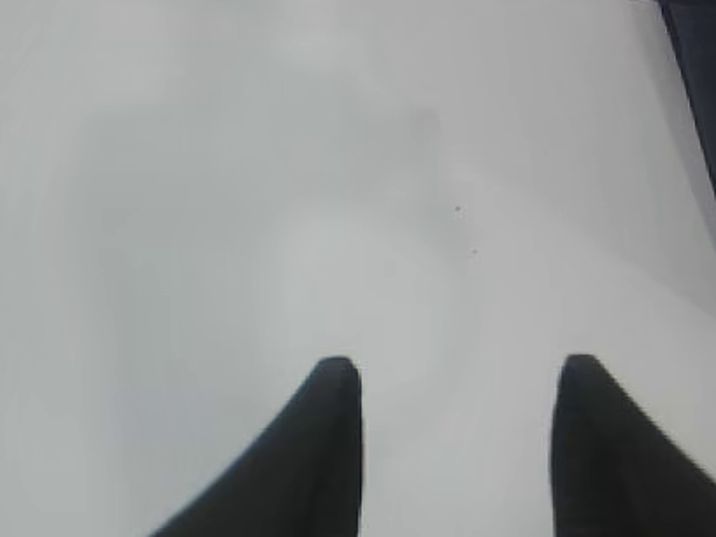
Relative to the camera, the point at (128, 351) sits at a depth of 42.9 centimeters.
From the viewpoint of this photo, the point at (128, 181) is 46.0 centimeters away.
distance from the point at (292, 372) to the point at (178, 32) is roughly 20.8 centimeters
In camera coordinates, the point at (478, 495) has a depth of 38.2 centimeters.
